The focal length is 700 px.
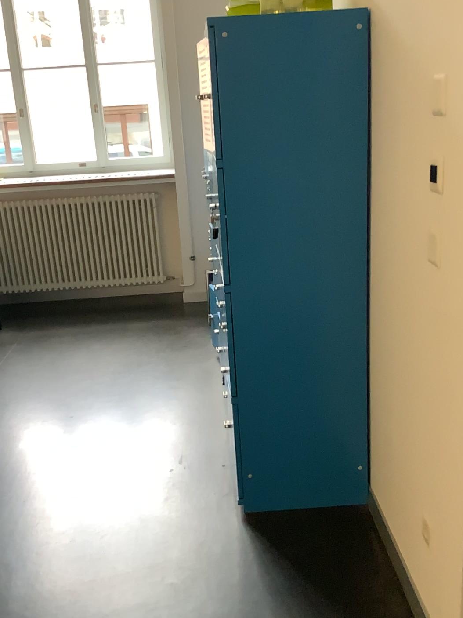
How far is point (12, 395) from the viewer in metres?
3.90

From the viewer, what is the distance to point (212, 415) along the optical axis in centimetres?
350

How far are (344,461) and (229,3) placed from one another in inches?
67.1

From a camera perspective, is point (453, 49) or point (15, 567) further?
point (15, 567)

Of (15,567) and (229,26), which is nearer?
(229,26)

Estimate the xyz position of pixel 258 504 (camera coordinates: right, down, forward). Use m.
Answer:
(0.10, 0.74, 2.64)

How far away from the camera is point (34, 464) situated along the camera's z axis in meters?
3.11

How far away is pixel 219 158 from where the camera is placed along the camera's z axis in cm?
231

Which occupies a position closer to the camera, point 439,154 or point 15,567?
point 439,154

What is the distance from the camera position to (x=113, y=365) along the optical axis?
14.0ft

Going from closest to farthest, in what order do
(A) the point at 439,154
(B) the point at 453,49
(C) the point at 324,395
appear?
1. (B) the point at 453,49
2. (A) the point at 439,154
3. (C) the point at 324,395

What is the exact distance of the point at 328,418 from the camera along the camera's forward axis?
257 centimetres

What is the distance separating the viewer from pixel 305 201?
7.67 feet

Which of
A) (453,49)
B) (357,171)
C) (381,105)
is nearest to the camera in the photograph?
(453,49)

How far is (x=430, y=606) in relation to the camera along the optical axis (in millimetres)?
1834

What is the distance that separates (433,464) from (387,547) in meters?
0.68

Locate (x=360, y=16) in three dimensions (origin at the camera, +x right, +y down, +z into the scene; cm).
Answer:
(40, -90, 218)

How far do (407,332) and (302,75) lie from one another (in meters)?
0.88

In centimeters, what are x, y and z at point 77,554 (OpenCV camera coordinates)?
(-54, 86, 246)

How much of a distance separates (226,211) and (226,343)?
0.46 meters

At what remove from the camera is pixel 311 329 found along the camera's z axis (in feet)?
8.10

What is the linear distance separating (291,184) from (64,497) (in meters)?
1.55

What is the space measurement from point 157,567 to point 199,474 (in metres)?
0.61
